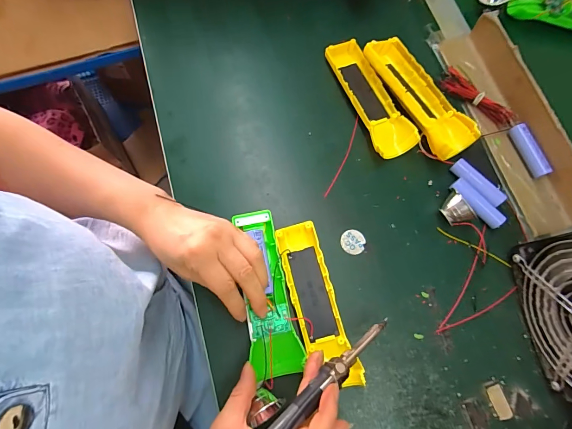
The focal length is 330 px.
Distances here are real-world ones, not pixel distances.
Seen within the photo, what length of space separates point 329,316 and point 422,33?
0.39m

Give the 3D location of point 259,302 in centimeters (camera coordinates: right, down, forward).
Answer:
(-2.3, 7.7, 28.5)

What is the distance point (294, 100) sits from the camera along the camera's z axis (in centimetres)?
41.1

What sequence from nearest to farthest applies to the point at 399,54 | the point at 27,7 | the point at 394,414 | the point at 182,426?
the point at 394,414 < the point at 182,426 < the point at 399,54 < the point at 27,7

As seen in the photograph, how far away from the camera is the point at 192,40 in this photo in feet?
1.45

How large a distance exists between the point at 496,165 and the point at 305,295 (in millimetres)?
280

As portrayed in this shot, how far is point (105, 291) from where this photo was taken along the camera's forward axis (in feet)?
0.67

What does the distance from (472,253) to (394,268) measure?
90 millimetres

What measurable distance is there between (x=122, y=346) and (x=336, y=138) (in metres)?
0.31

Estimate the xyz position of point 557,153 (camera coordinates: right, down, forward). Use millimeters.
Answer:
(305, -68, 364)

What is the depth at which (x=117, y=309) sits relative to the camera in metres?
0.20

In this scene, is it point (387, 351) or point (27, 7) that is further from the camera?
point (27, 7)

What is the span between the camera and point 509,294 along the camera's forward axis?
0.35 meters

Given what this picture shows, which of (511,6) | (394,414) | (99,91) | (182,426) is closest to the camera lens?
(394,414)

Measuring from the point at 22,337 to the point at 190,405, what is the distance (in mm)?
251

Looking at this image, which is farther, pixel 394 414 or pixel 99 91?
pixel 99 91

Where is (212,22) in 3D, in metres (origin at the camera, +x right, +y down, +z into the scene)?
(-0.101, -0.267, 0.450)

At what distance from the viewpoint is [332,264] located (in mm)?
356

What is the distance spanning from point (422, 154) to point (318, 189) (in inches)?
5.16

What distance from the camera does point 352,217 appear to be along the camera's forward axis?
1.206ft

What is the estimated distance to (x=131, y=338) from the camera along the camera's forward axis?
21.2cm

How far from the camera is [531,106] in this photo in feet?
1.24

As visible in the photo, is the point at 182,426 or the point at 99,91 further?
the point at 99,91
